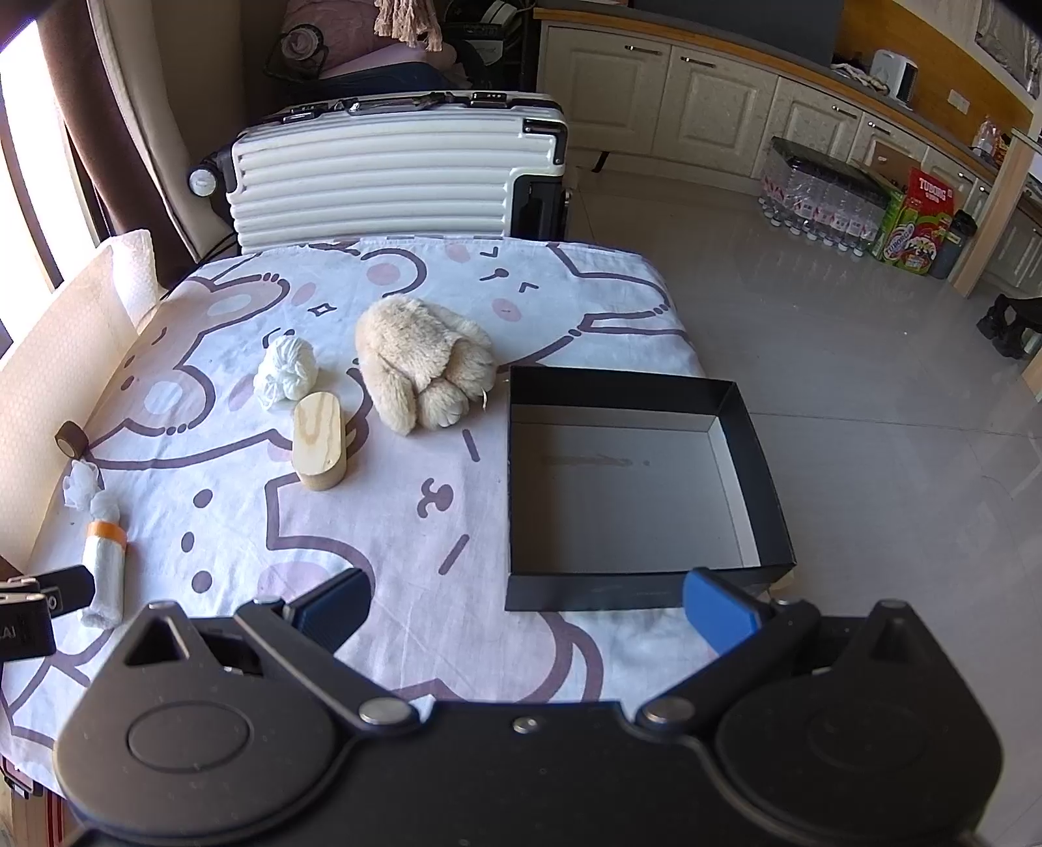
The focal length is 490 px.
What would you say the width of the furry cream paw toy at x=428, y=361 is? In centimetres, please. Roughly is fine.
12 centimetres or so.
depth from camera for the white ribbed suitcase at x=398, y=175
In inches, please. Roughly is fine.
Depth: 22 inches.
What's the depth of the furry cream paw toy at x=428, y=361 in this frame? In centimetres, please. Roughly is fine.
40 centimetres from the camera.
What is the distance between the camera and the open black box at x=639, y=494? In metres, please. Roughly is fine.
Maybe 0.40 metres.
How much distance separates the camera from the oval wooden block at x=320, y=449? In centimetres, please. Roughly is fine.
Depth: 38 centimetres.
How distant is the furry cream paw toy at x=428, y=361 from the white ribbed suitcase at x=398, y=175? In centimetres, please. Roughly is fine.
That's roughly 34 centimetres.
